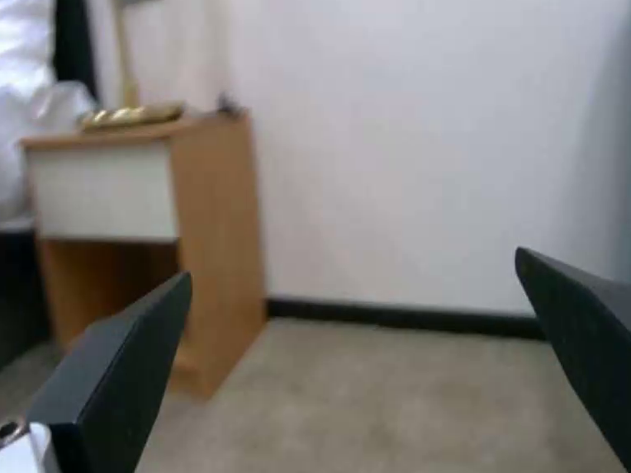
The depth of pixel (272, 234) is 43.3 inches.
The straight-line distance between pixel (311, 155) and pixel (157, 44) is 19.0 inches.
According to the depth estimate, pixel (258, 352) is 39.6 inches from the camera.
